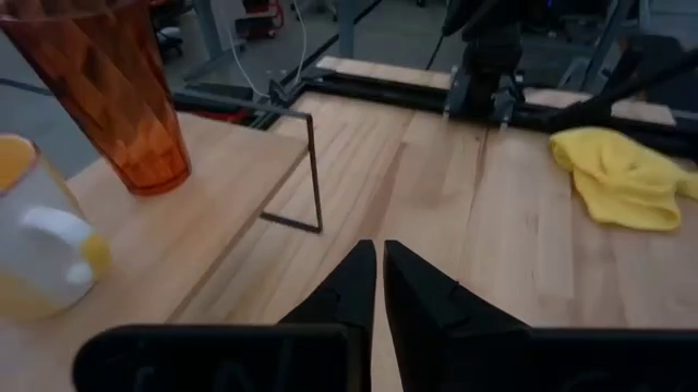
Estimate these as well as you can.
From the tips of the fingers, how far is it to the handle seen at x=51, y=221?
Roughly 7.4 inches
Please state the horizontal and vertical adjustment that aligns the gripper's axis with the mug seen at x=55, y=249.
7.2 inches left; 1.7 inches down
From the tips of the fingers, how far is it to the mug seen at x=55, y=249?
Roughly 8.2 inches
